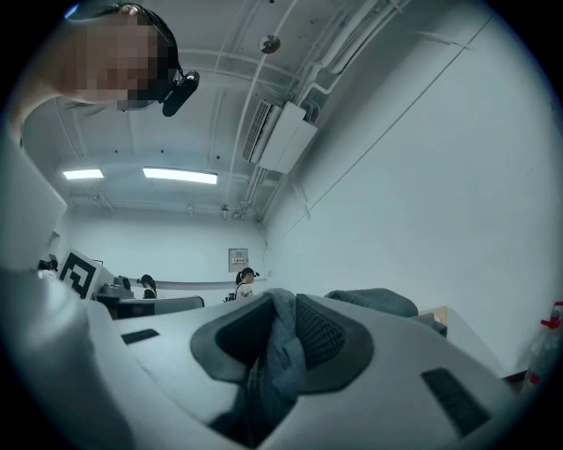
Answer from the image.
Q1. which one is more distant point [226, 275] or point [339, 123]
Tell me briefly.
A1. Farther: point [226, 275]

Q2. What depth does the camera see point [237, 242] at? Give it in feet. Tell me briefly.
A2. Close to 10.4 feet.

Q3. Work out how far point [295, 237] is from the camera's viewpoint. Give it in feet. Answer in a sentence.
A3. Its depth is about 7.2 feet.

Q4. For point [362, 229] and point [172, 269], whose distance to the camera is larger? Tell me briefly.
A4. Farther: point [172, 269]

Q5. How much distance separates the camera from point [202, 244]? Give it in feet. Tell me briefly.
A5. Somewhere near 9.1 feet.

Q6. Can you estimate how far point [295, 237] is from point [237, 242]? Give it in feet. Tell me briefly.
A6. About 5.5 feet, straight-line.

Q7. How much is the distance from point [172, 269] to point [339, 123]? Give it in feet. Tell me briefly.
A7. About 12.8 feet apart.

